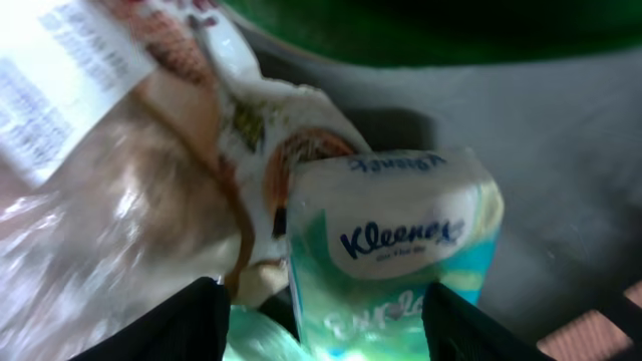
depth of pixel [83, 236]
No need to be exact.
~8 centimetres

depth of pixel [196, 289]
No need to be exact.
~8 centimetres

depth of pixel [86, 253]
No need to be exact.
~9 centimetres

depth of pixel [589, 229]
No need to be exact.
~12 centimetres

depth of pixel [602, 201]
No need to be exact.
~12 centimetres

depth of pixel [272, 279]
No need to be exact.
~11 centimetres

